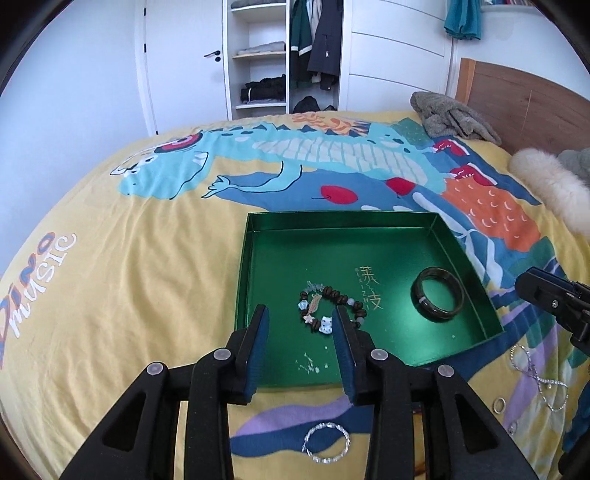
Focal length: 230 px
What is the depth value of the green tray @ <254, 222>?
Approx. 31.2 cm

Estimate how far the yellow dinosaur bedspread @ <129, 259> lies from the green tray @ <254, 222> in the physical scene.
Approx. 20.9 cm

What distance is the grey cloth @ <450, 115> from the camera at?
Approx. 54.5 cm

